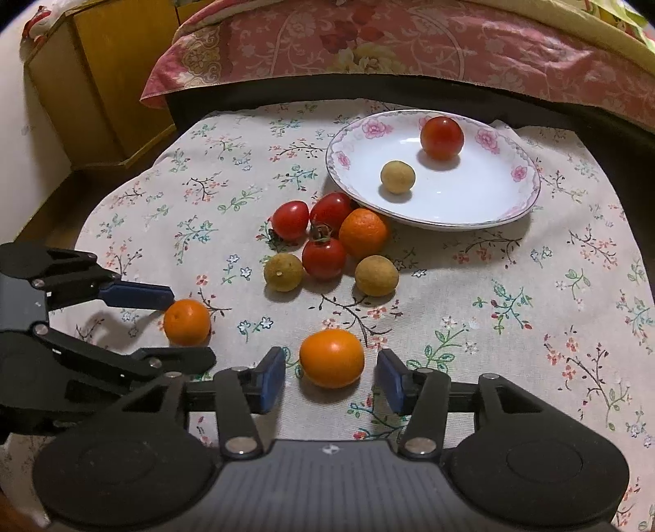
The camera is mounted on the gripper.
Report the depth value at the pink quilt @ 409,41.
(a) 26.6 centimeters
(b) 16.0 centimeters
(a) 26.6 centimeters

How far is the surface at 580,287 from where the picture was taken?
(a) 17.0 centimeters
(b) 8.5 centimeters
(a) 17.0 centimeters

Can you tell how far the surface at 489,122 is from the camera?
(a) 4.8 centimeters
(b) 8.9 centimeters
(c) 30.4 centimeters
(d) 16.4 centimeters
(c) 30.4 centimeters

